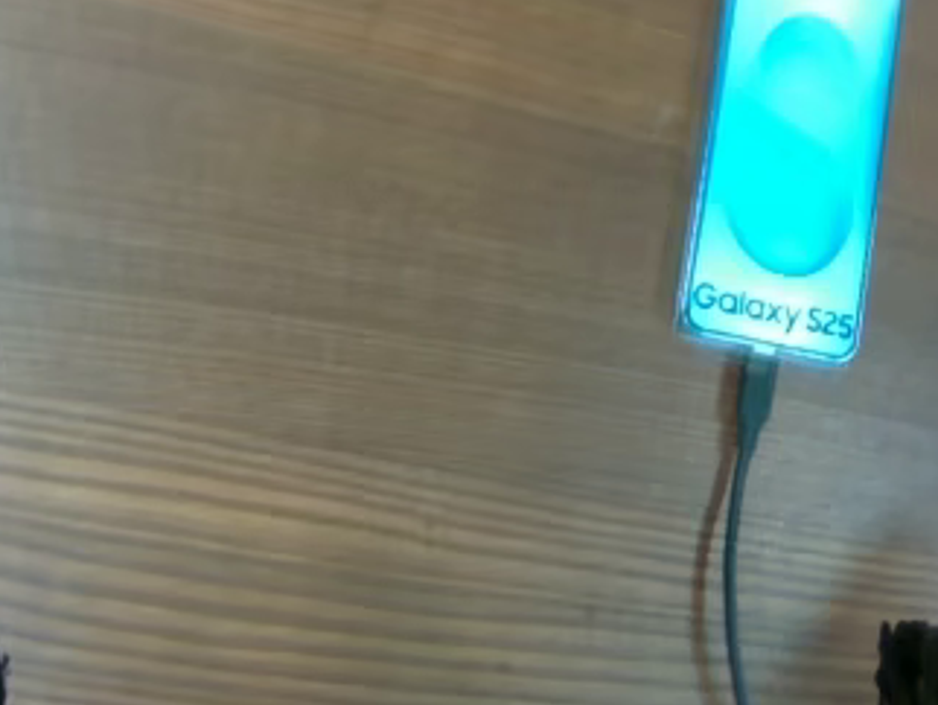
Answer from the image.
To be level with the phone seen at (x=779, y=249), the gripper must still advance 9.4 inches.
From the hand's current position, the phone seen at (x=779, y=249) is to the right.
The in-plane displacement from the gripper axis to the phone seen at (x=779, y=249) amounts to 4.4 inches to the right and 1.8 inches down.
